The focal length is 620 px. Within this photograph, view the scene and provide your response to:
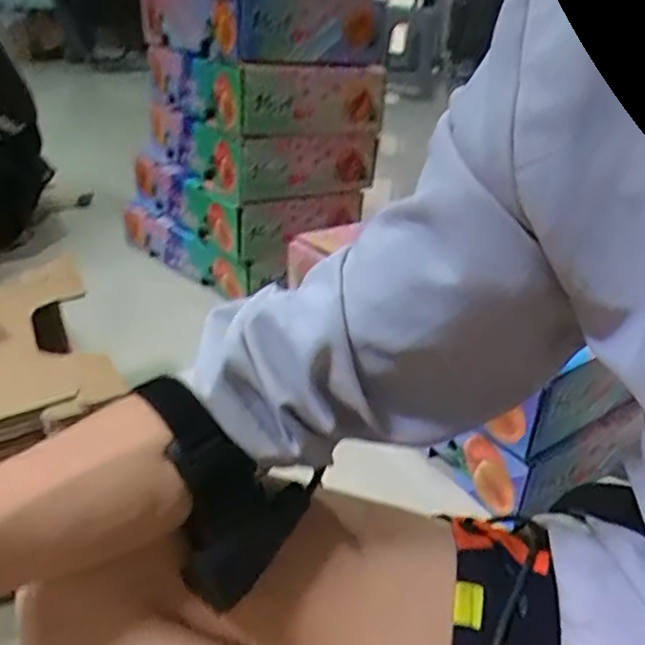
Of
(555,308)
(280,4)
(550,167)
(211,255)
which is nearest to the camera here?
(550,167)

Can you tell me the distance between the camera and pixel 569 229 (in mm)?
235

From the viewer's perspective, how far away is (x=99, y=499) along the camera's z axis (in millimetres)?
266

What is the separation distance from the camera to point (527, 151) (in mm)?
233

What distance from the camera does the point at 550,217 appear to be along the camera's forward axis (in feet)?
0.77

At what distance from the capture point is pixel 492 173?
0.24 m

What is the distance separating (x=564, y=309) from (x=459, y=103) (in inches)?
3.98

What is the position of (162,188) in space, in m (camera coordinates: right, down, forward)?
(-0.313, -0.262, 1.211)

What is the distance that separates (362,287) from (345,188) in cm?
79.1

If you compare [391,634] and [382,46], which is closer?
[391,634]

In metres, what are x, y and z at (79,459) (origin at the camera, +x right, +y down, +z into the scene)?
(-0.105, 0.059, 0.267)

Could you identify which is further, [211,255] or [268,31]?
[211,255]

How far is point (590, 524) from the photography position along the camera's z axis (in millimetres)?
396

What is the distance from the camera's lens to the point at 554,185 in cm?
23.3

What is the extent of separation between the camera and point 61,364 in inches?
21.14

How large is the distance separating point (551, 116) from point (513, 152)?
19mm

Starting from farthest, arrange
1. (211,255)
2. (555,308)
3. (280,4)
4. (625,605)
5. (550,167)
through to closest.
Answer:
(211,255) → (280,4) → (625,605) → (555,308) → (550,167)

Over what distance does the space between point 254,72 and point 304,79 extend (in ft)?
0.26

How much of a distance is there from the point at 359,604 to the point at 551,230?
0.23 m

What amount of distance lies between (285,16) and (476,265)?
2.579ft

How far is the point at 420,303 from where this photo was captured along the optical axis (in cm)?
27.0

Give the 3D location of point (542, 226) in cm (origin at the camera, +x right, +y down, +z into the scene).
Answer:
(8.4, -3.7, 23.7)

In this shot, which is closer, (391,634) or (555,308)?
(555,308)
